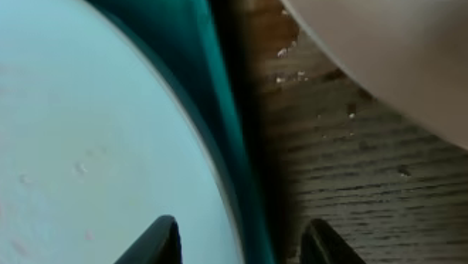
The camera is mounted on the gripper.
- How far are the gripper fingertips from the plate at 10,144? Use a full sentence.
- Measured from the fingertips, the plate at 10,144 is 4.3 in away.
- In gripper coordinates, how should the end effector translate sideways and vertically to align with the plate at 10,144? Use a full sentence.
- Aligning the claw with the plate at 10,144 in the gripper's frame takes 3.3 in to the left and 0.8 in down.
